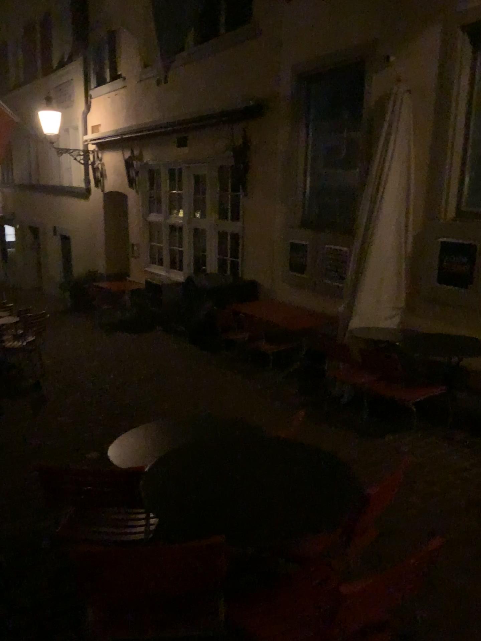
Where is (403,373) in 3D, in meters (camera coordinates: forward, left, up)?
(4.63, -1.42, -0.52)

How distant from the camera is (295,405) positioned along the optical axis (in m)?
4.91

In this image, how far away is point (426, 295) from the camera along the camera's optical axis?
16.0 feet

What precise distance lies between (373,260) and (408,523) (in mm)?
2562

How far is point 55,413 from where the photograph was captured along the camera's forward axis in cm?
490

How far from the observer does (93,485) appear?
82.4 inches

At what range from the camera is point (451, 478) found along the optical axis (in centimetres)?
347

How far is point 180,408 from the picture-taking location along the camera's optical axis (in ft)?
16.4

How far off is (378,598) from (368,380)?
9.32 ft

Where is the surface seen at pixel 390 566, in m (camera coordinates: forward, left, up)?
(2.59, -0.73, -1.22)

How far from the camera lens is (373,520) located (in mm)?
1957

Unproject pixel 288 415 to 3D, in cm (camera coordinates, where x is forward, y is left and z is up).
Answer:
(468, -42, -89)

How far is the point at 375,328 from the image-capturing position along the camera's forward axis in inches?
197

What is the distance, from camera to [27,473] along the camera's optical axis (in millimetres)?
3611
